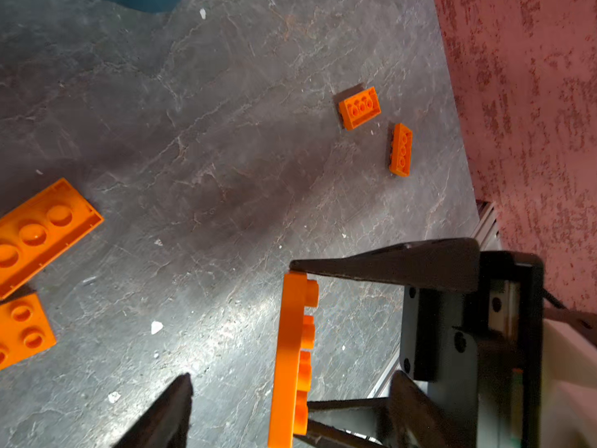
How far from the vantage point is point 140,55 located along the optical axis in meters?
0.204

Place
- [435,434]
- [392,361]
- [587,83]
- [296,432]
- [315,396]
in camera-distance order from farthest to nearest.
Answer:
[587,83]
[392,361]
[315,396]
[296,432]
[435,434]

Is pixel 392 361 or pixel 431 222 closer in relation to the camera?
pixel 392 361

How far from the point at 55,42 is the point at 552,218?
31.28 inches

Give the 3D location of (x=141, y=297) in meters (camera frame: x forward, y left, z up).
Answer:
(0.200, 0.116, -0.050)

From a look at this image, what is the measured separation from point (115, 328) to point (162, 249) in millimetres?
59

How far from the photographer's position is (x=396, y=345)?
402mm

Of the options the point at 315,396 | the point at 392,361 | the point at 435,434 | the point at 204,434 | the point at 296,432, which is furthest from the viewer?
the point at 392,361

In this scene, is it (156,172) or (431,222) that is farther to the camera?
(431,222)

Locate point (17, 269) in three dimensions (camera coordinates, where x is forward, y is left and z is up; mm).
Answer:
(152, 160, -24)

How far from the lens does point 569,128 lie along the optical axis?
1.654 feet

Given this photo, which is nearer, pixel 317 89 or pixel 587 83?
pixel 317 89

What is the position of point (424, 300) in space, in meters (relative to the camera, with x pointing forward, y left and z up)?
(0.156, -0.070, -0.040)

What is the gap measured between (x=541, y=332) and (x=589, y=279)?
0.693 m

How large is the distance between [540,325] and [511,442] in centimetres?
4.4

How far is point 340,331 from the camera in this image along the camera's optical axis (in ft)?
1.085

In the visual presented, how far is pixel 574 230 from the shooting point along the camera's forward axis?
566 millimetres

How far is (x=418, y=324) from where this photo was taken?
15.5 cm

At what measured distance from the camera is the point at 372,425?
0.503ft

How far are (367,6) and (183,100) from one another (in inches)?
11.62

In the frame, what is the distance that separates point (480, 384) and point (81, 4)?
30.0cm

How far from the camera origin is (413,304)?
0.162m

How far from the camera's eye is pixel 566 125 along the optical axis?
19.87 inches
